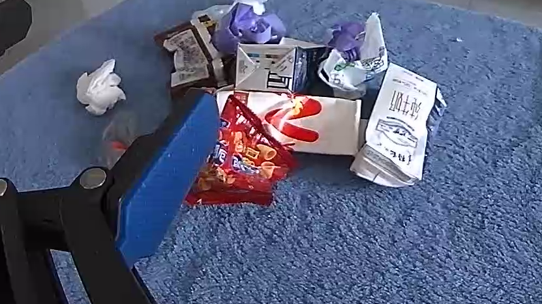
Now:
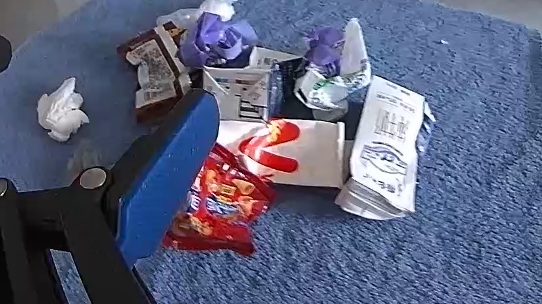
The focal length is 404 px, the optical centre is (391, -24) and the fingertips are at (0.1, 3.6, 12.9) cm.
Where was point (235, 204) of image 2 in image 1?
[258, 167]
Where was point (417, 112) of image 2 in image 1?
[429, 95]
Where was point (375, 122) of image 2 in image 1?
[390, 100]
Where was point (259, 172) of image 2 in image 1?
[282, 141]
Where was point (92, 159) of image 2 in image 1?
[125, 131]
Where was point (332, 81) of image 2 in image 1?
[352, 64]
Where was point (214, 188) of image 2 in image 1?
[240, 149]
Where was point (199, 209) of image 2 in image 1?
[225, 163]
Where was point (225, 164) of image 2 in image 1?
[252, 128]
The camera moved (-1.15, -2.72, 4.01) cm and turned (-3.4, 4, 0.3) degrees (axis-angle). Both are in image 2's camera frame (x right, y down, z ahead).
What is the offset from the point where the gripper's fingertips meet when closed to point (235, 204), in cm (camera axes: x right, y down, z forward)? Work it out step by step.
Match in image 1: (258, 167)
Lens distortion: too large to triangulate
Depth ≈ 22.6 cm
Right of the camera ≈ -10.5 cm
Down from the camera ≈ 15.4 cm
Offset = (right, down, depth) − fingertips = (-10.5, 15.4, 22.6) − (0.1, 3.6, 12.9) = (-10.6, 11.8, 9.7) cm
Would the fingertips close on that exact spot? no
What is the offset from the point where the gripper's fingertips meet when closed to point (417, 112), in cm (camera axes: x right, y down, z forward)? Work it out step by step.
Match in image 1: (429, 95)
Lens distortion: small
Without the rotation = (429, 95) rotated by (3.4, -4, -0.3) degrees = (401, 69)
Parallax in y = 69 − 112 = -43 px
Pixels from centre = 69 − (-24) = 93 px
Depth = (focal length × move down − pixels from centre × move ahead) / parallax = (404 × (-2.72) − 93 × 4.01) / (-43) = (-1098.88 − 372.93) / (-43) = -1471.81 / (-43) = 34.2 cm
Right of the camera ≈ 2.4 cm
Down from the camera ≈ 12.0 cm
Offset = (right, down, depth) − fingertips = (2.4, 12.0, 34.2) − (0.1, 3.6, 12.9) = (2.3, 8.4, 21.3) cm
Would the fingertips close on that exact spot? no
